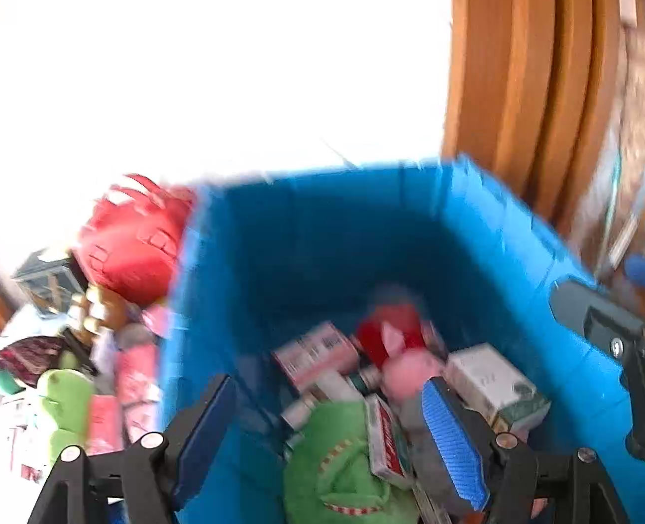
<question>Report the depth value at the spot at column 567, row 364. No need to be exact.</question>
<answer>253 millimetres</answer>
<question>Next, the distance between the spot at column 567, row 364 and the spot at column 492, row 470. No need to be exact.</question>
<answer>311 millimetres</answer>
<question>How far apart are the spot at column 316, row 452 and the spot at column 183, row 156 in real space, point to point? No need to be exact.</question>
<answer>600 millimetres</answer>
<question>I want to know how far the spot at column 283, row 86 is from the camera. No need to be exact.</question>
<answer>497 millimetres</answer>
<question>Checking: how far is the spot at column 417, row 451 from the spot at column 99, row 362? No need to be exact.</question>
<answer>533 millimetres</answer>
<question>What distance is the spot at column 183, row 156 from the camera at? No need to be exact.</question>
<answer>579 millimetres</answer>
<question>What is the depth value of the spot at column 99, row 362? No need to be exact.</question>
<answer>421 millimetres</answer>
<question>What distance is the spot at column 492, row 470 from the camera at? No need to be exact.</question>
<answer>58 millimetres</answer>
